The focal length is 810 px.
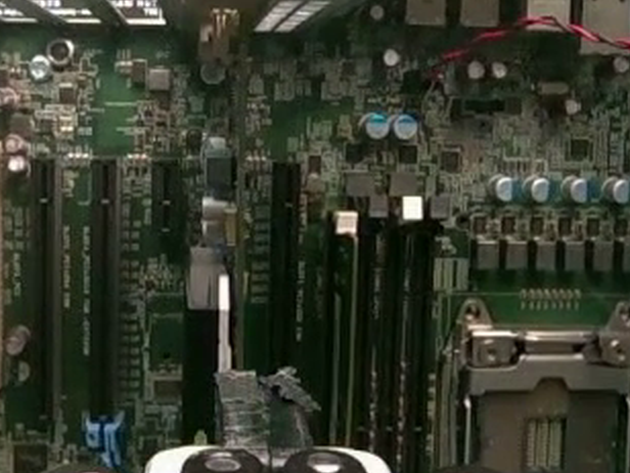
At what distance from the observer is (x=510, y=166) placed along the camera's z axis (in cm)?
29.0

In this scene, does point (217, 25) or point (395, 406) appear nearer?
point (217, 25)

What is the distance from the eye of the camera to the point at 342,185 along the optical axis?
0.282m

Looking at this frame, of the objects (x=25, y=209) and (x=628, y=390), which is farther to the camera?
(x=628, y=390)

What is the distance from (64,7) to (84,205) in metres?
0.080

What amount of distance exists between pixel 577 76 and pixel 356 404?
0.138 meters

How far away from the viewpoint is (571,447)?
0.308m

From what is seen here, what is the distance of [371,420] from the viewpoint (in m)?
0.294

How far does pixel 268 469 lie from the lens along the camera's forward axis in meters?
0.122

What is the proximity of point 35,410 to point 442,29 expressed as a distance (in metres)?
0.192

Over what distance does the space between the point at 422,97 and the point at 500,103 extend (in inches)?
1.01

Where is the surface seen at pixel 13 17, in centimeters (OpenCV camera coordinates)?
(-9.7, -7.0, 24.6)

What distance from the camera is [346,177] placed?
0.922ft

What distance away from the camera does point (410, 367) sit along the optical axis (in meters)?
0.293

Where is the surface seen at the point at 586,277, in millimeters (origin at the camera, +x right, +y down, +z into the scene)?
(95, 14, 301)

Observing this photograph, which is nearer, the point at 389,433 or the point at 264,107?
the point at 264,107

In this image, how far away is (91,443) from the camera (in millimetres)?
272

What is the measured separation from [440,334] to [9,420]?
15.4 cm

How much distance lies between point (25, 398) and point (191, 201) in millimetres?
90

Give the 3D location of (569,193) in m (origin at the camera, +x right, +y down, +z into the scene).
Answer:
(0.087, -0.015, 0.288)

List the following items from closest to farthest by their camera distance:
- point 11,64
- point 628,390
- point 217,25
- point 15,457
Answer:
point 217,25 < point 11,64 < point 15,457 < point 628,390

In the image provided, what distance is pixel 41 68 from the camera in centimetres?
26.0

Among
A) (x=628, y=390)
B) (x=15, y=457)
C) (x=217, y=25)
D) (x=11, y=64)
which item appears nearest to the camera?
(x=217, y=25)
